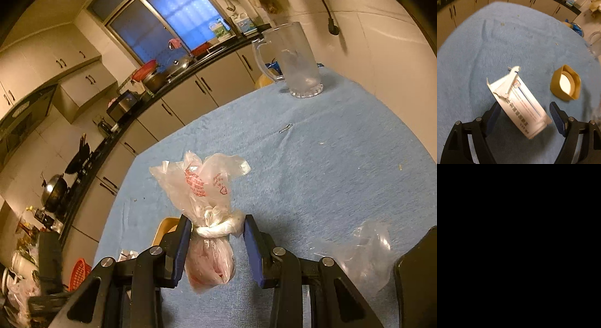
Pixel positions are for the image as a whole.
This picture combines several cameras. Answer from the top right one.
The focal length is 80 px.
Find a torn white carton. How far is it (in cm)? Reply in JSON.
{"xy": [520, 104], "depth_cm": 12.1}
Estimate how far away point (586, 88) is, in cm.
20.4
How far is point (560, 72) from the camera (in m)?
0.14
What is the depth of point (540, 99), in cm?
14.7
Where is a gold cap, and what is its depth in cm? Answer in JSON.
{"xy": [566, 83], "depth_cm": 16.6}
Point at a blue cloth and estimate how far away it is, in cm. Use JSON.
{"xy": [502, 49], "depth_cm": 15.6}
